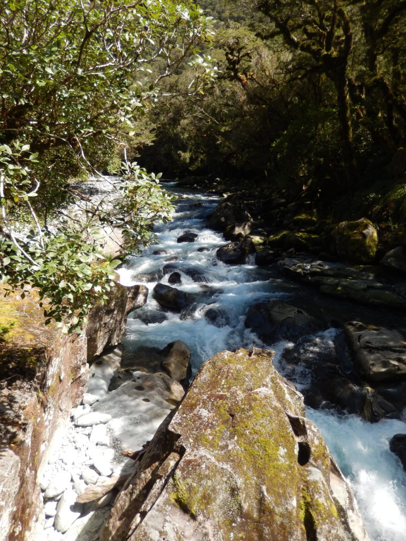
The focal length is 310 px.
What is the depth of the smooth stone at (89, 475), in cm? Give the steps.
Edge pixels: (81, 476), (99, 476)
Physical span ~ 26.5 cm
Span in pixels = 99 - 81 = 18 px
Distance = focal length * physical span / span in pixels = 310 * 26.5 / 18 = 456.4 cm
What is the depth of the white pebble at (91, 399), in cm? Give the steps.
Edge pixels: (82, 396), (98, 400)
Physical span ~ 34.0 cm
Span in pixels = sqrt((98 - 82)**2 + (400 - 396)**2) = 16 px
Distance = focal length * physical span / span in pixels = 310 * 34.0 / 16 = 658.8 cm
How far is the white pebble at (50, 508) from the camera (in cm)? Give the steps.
Edge pixels: (50, 501), (50, 517)
Physical span ~ 21.9 cm
Span in pixels = 517 - 501 = 16 px
Distance = focal length * physical span / span in pixels = 310 * 21.9 / 16 = 424.3 cm
